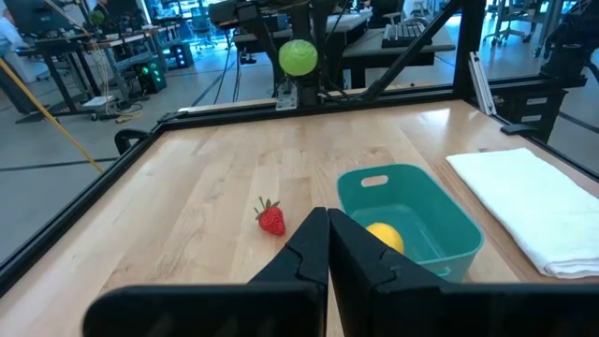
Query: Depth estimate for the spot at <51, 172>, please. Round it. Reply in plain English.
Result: Along the camera's viewing axis, the spot at <51, 172> is 263 centimeters out.
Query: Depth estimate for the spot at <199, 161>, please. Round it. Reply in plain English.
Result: Along the camera's viewing axis, the spot at <199, 161> is 58 centimeters out.
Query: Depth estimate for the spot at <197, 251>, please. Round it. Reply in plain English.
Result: Along the camera's viewing axis, the spot at <197, 251> is 36 centimeters out.
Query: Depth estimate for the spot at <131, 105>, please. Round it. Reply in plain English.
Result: Along the camera's viewing axis, the spot at <131, 105> is 392 centimeters out.
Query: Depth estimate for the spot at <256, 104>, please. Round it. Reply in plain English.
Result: Along the camera's viewing axis, the spot at <256, 104> is 80 centimeters out.
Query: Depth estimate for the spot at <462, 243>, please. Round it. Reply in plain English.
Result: Along the camera's viewing axis, the spot at <462, 243> is 28 centimeters out.
